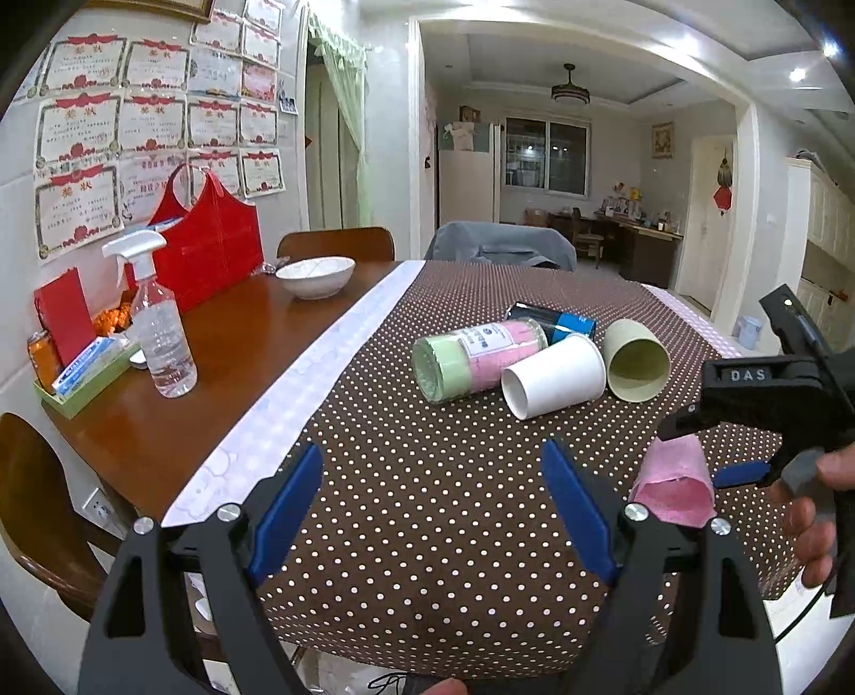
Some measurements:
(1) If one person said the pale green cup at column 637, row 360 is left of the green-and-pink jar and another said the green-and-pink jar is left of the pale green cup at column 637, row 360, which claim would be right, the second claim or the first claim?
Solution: the second claim
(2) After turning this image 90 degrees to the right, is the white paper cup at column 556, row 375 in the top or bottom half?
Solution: bottom
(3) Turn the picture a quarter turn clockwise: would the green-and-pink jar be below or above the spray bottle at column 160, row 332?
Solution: below
